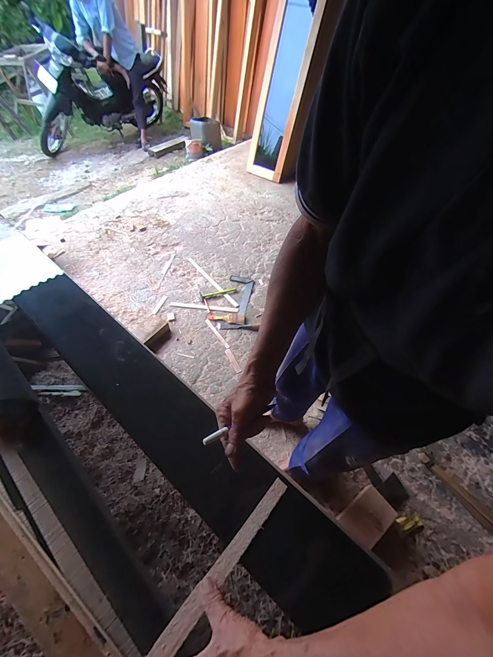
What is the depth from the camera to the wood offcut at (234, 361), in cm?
140.9
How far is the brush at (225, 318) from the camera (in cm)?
156.7
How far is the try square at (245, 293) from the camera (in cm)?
170.0
